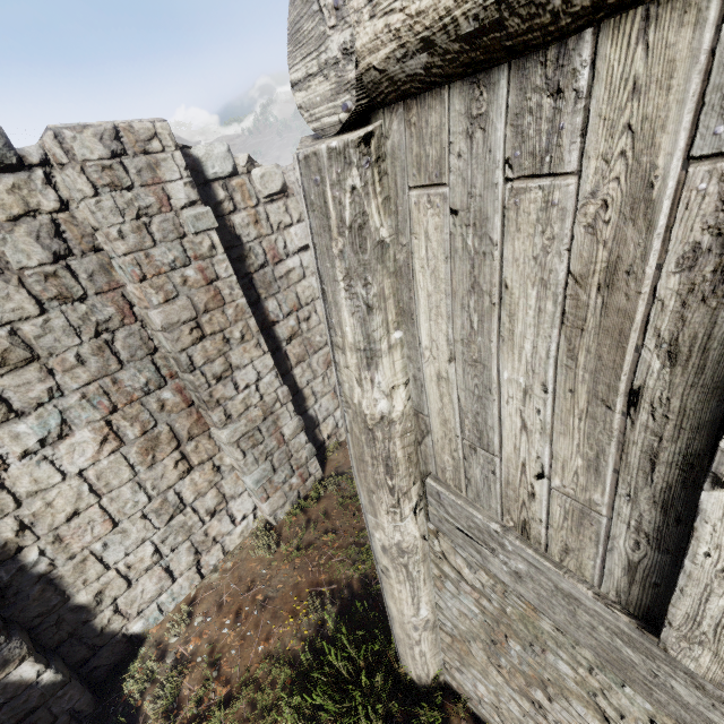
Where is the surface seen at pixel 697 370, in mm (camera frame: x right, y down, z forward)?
(937, 24, 1012)

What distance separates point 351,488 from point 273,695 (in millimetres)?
3099

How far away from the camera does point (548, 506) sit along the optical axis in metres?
1.66

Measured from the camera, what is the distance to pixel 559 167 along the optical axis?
42.1 inches

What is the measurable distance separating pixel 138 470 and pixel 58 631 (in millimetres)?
2065

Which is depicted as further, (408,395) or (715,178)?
(408,395)

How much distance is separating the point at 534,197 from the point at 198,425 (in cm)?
562

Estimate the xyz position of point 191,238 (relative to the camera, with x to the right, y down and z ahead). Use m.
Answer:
(-2.28, -1.66, 4.85)

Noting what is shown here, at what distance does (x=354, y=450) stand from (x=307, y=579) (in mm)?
4036

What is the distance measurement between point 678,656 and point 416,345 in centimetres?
157

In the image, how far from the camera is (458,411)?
1.90 m

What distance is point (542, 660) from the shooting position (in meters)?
2.21

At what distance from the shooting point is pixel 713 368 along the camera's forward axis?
982 mm

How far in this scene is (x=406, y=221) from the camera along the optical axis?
1657 millimetres

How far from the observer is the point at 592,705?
2002 mm

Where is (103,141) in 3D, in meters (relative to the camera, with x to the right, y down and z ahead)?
(-2.87, -2.45, 4.02)

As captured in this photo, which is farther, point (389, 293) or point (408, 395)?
point (408, 395)

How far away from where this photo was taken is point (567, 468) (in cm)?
149

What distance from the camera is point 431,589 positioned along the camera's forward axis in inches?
119

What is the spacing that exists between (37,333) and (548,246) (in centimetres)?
515

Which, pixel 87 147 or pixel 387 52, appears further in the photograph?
pixel 87 147

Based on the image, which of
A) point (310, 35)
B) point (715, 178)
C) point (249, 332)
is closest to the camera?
point (715, 178)

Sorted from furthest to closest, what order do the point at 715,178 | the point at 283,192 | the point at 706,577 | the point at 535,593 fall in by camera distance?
the point at 283,192
the point at 535,593
the point at 706,577
the point at 715,178
